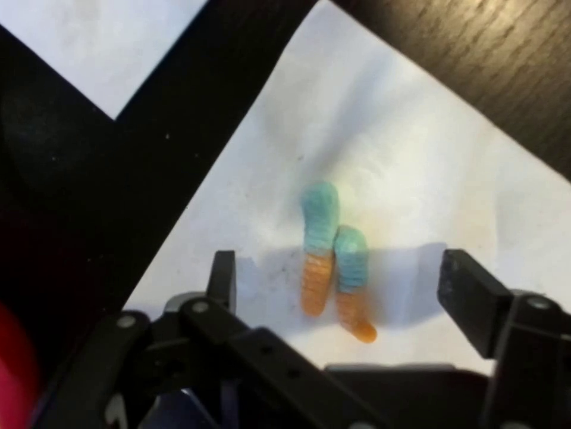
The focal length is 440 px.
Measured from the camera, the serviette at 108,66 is 150 mm away.
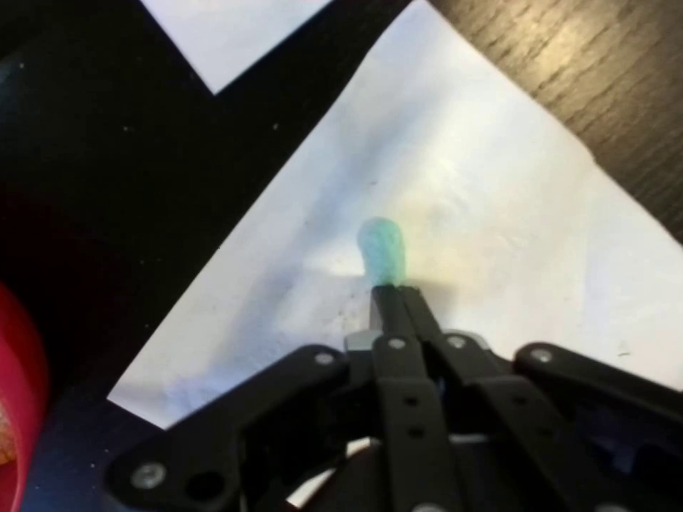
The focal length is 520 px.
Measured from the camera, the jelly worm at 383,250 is 175 mm away.
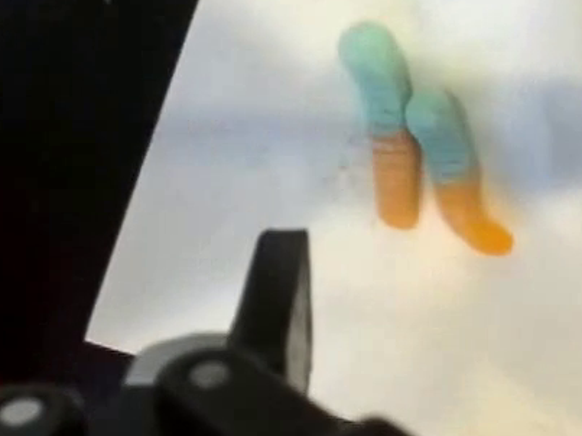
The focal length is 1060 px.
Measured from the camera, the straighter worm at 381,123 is 257 mm away.
